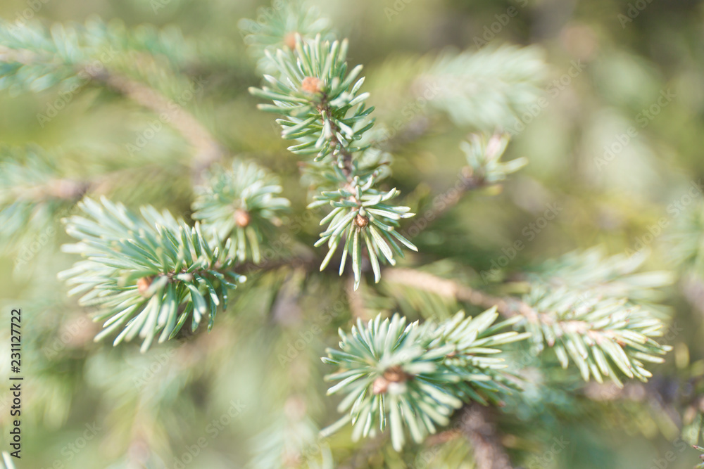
Guess how far the fir sprig at (332, 143) is from the lens.
12.7 cm
the out-of-focus branch at (454, 290) further from lens than the spruce branch at (579, 311)
(Y/N)
Y
Let me know the depth of the surface at (254, 200).
14.6 cm
how far apart the spruce branch at (579, 311) and the conifer twig at (176, 118)
17.1 cm
From the camera, how far is the surface at (191, 72)?
21.4 cm
Distance of the conifer twig at (176, 118) from the lens?
20.2 cm
In this picture, how far from the camera is the surface at (632, 234)?
23.0 cm
how far the fir sprig at (332, 143) from the out-of-focus branch at (454, 290)
7.4 cm
